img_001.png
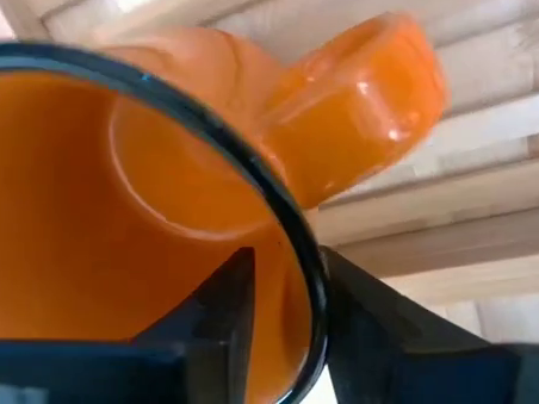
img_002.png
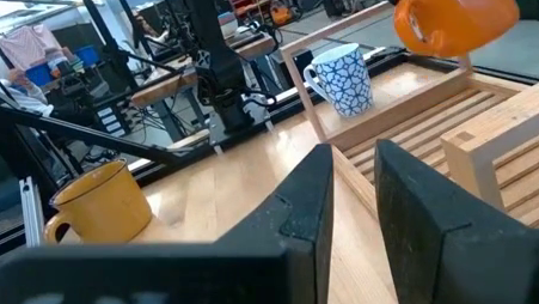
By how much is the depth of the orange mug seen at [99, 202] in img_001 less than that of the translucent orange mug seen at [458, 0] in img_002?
27.3 cm
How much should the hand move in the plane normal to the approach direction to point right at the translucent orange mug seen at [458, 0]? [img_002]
right 13.7 cm, up 1.1 cm
